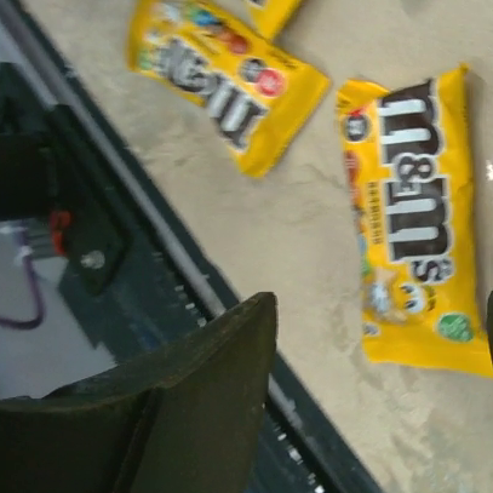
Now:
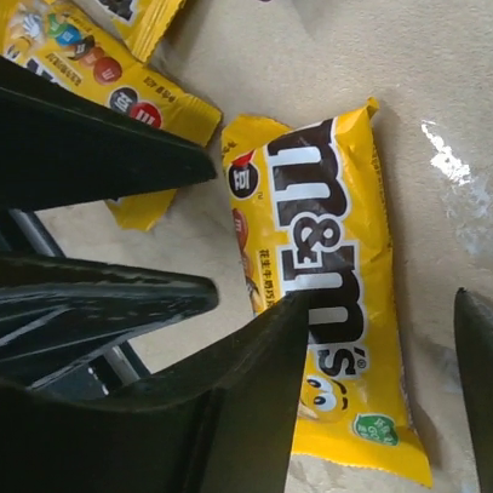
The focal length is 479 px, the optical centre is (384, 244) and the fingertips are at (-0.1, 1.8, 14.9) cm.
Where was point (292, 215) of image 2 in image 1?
[395, 154]
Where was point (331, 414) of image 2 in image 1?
[418, 316]
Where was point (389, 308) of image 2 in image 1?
[469, 229]
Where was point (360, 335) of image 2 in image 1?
[447, 249]
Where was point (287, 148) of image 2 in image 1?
[395, 101]
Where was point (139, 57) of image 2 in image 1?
[264, 35]
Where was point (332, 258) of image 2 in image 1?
[427, 187]
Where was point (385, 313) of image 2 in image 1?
[467, 232]
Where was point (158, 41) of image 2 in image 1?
[282, 22]
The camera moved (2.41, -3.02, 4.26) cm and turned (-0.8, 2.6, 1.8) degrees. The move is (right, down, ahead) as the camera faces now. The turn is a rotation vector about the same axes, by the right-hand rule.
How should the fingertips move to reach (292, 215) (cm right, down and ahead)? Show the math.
Same point in image 1: (395, 154)
Lens distortion: small
With the camera's turn undone = (395, 154) rotated by (0.8, -2.6, -1.8) degrees = (370, 147)
Parallax in x = 370 - 292 = 78 px
Pixels from centre = 370 - 384 = -14 px
Depth = (focal length * move right - pixels from centre * move ahead) / parallax = (479 * 2.41 - (-14) * 4.26) / 78 = (1154.39 - (-59.64)) / 78 = 1214.03 / 78 = 15.6 cm
Right of the camera = (x - centre x) * depth / focal length = (292 - 384) * 15.6 / 479 = -3.0 cm
Down from the camera = (y - centre y) * depth / focal length = (215 - 244) * 15.6 / 479 = -0.9 cm
Offset = (right, down, depth) - fingertips = (-3.0, -0.9, 15.6) - (-0.1, 1.8, 14.9) = (-2.9, -2.7, 0.7) cm
Between the fingers? no
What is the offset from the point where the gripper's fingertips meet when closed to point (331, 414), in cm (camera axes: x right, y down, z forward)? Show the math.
Same point in image 1: (418, 316)
Lens distortion: small
With the camera's turn undone = (418, 316) rotated by (0.8, -2.6, -1.8) degrees = (398, 308)
Parallax in y = 308 - 414 = -106 px
Pixels from centre = 308 - 244 = 64 px
Depth = (focal length * move down - pixels from centre * move ahead) / parallax = (479 * (-3.02) - 64 * 4.26) / (-106) = (-1446.58 - 272.64) / (-106) = -1719.22 / (-106) = 16.2 cm
Right of the camera = (x - centre x) * depth / focal length = (331 - 384) * 16.2 / 479 = -1.8 cm
Down from the camera = (y - centre y) * depth / focal length = (414 - 244) * 16.2 / 479 = 5.7 cm
Offset = (right, down, depth) - fingertips = (-1.8, 5.7, 16.2) - (-0.1, 1.8, 14.9) = (-1.7, 3.9, 1.3) cm
Between the fingers? no
